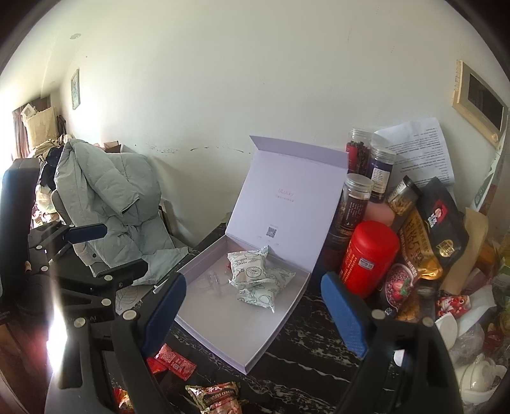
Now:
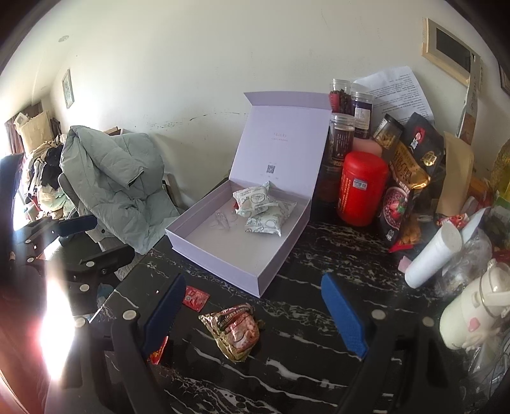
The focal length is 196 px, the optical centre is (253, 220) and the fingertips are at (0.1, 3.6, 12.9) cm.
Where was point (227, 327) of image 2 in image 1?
[213, 404]
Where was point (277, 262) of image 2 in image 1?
[267, 344]
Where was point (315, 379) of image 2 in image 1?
out of view
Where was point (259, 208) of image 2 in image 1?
[254, 283]
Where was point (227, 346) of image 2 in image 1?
out of view
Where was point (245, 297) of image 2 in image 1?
[232, 372]
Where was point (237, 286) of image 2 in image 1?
[225, 360]
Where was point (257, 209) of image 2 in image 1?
[251, 283]
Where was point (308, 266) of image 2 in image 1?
[298, 345]
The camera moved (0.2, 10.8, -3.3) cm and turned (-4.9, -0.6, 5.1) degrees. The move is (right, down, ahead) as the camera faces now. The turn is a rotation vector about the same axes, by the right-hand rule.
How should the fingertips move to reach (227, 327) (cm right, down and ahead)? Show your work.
Match in image 1: (213, 404)
Lens distortion: too large to triangulate
Depth ~ 24.0 cm
Right of the camera ~ -3.5 cm
Down from the camera ~ 14.8 cm
From the fingertips = (right, down, depth) - fingertips = (-3.5, 14.8, 24.0) - (0.1, 3.6, 12.9) = (-3.6, 11.2, 11.1) cm
Is that point where the fingertips would close? no
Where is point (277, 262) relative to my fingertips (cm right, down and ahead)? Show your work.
Match in image 1: (267, 344)
Lens distortion: too large to triangulate
Depth ~ 32.7 cm
Right of the camera ~ 4.2 cm
Down from the camera ~ 7.2 cm
From the fingertips = (right, down, depth) - fingertips = (4.2, 7.2, 32.7) - (0.1, 3.6, 12.9) = (4.1, 3.6, 19.8) cm
Is that point where the fingertips would close? no
